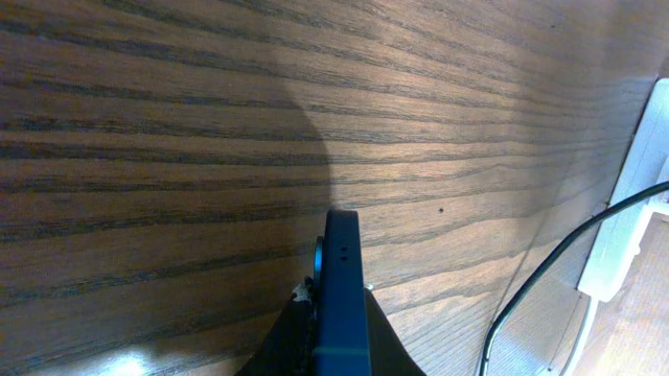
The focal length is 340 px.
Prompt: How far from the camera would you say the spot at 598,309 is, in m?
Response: Somewhere near 0.488 m.

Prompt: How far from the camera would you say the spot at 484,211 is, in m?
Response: Somewhere near 0.160 m.

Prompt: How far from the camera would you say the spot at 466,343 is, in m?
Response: Somewhere near 0.200 m.

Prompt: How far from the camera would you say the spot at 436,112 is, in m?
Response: Somewhere near 0.115 m.

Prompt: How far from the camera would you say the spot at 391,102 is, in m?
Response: Somewhere near 0.100 m.

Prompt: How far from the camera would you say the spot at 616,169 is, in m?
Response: Somewhere near 0.293 m.

